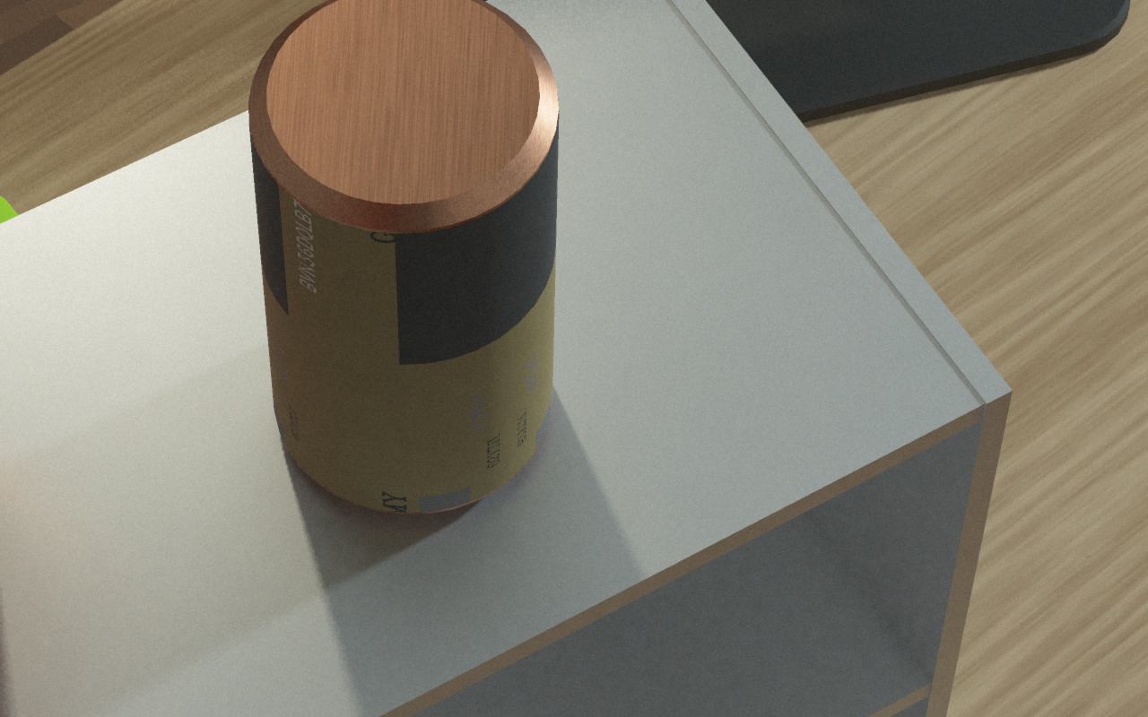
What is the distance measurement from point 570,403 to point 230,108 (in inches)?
16.90

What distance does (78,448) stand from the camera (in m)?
0.919

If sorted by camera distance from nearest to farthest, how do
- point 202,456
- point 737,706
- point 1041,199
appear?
point 202,456 → point 737,706 → point 1041,199

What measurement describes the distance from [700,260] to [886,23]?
40.9 centimetres

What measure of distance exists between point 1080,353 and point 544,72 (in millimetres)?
484

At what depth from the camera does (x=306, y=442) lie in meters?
0.899

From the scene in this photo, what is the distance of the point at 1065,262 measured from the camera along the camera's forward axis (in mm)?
1301

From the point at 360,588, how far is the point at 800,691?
0.185 metres

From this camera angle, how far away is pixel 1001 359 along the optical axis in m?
1.279

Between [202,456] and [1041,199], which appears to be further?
[1041,199]

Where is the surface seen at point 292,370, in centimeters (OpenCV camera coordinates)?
(-6.3, 0.3, 87.8)

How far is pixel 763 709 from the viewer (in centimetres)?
104.1

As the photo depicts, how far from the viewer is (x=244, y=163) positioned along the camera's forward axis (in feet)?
3.170

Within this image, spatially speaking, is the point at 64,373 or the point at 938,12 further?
the point at 938,12

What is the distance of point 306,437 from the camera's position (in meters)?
0.897

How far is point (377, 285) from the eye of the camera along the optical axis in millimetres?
828

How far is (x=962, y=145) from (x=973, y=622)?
0.187 meters

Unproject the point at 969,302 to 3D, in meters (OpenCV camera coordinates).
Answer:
(0.131, -0.019, 1.291)

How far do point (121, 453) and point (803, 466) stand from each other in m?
0.161

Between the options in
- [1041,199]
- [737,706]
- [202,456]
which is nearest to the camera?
[202,456]

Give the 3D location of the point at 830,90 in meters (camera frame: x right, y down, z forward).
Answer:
(0.087, -0.091, 1.327)

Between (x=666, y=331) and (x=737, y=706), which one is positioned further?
(x=737, y=706)

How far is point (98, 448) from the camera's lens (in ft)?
3.017
